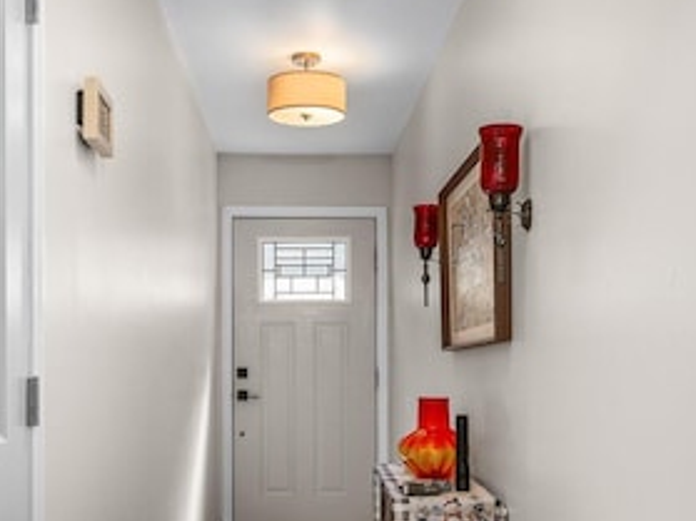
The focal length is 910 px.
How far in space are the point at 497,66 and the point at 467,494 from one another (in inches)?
50.8

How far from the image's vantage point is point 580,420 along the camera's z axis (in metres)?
1.97

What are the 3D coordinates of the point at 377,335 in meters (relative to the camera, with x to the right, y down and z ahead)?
(0.19, 0.48, 5.78)

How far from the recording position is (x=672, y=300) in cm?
152

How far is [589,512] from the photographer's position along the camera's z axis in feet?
6.17

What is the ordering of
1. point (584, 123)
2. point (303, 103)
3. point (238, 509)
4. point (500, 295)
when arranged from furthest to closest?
point (238, 509) > point (303, 103) > point (500, 295) > point (584, 123)

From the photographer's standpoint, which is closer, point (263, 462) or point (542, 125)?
point (542, 125)

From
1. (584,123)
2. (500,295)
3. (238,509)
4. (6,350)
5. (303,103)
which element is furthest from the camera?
(238,509)

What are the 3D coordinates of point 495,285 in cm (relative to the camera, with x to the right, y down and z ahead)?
(41, 7, 259)

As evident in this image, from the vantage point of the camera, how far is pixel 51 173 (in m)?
1.86

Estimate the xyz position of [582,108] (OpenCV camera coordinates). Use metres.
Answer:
(0.50, -0.32, 2.01)

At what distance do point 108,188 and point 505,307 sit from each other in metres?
1.13

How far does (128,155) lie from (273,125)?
2417mm

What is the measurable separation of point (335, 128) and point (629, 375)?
3.71 meters

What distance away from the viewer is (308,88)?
12.9ft

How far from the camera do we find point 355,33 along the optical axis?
378 cm

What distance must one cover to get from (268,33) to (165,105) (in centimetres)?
53

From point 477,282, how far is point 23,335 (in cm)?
160

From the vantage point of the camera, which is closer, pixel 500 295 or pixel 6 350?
pixel 6 350

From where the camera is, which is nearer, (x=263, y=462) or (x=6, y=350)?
(x=6, y=350)

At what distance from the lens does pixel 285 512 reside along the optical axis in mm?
5665

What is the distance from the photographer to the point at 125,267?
268 centimetres

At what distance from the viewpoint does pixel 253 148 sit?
18.6 ft
